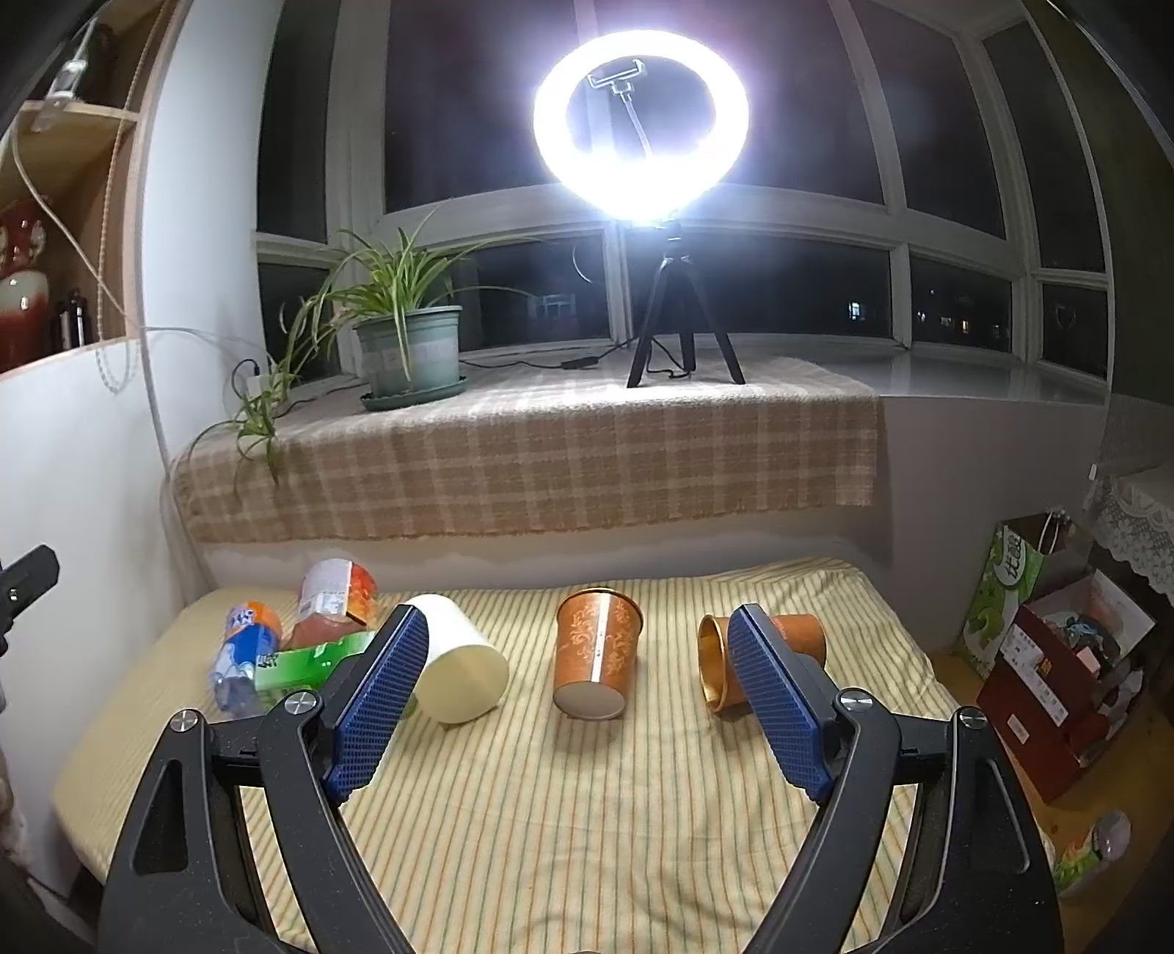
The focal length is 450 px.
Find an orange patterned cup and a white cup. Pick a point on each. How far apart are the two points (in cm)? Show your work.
Orange patterned cup: at (601, 624), depth ≈ 32.2 cm
White cup: at (462, 680), depth ≈ 29.8 cm
Difference across the image ≈ 10.8 cm
Depth difference = 32.2 − 29.8 = 2.4 cm
Distance = √(difference across the image² + depth difference²) = √(10.8² + 2.4²) = 11.1 cm
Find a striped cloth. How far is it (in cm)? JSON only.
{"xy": [523, 829], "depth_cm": 21.9}
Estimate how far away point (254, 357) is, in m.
0.67
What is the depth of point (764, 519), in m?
0.47
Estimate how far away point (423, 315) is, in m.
0.50
